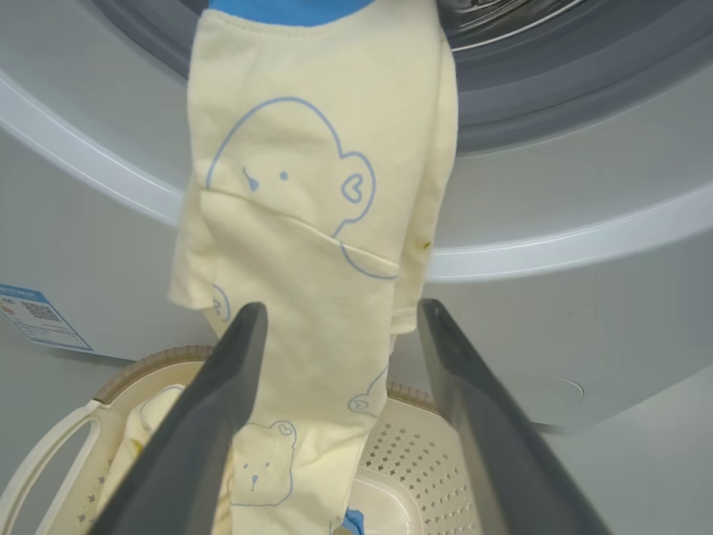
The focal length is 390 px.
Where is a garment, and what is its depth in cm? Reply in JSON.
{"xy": [322, 91], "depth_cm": 13.3}
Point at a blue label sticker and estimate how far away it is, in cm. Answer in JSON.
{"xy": [7, 297], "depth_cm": 28.8}
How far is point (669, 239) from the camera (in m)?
0.148
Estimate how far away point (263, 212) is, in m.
0.147
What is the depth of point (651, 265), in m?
0.157
